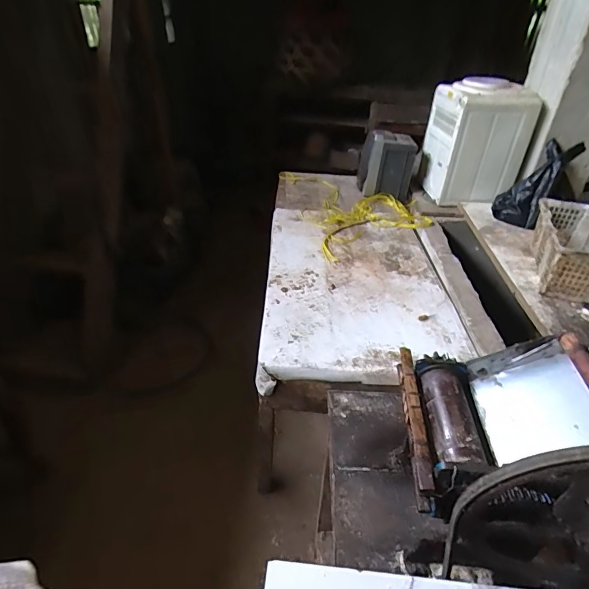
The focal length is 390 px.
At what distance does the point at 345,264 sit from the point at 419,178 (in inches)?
34.85

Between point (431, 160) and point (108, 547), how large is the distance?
1854 millimetres

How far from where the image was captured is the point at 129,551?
1181 mm

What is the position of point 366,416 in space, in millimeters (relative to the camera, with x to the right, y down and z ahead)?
(147, 247, 787)

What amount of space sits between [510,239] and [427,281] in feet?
1.35

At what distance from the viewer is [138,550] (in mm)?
1187

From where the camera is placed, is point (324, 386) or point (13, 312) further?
point (13, 312)

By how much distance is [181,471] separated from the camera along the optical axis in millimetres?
1345

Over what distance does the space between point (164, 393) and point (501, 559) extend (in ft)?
4.34

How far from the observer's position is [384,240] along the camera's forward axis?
4.745 ft

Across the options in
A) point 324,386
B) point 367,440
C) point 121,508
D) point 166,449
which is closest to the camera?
point 367,440

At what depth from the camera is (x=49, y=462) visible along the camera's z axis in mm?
1227

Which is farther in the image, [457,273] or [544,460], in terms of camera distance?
[457,273]

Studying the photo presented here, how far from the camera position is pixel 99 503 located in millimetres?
1234

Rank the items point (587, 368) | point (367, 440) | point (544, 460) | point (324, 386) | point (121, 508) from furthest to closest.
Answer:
point (121, 508)
point (324, 386)
point (367, 440)
point (587, 368)
point (544, 460)

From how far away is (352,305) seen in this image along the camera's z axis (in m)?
1.11

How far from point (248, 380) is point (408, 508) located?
0.91m

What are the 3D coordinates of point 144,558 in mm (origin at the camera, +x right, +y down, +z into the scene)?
(-454, 802, 1175)

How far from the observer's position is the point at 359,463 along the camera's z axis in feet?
2.32

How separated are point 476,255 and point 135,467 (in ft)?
5.04

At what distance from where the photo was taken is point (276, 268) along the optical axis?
1258mm

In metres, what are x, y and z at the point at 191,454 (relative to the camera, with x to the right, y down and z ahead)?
(-0.368, 0.572, 1.385)

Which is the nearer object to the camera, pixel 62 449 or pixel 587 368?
pixel 587 368
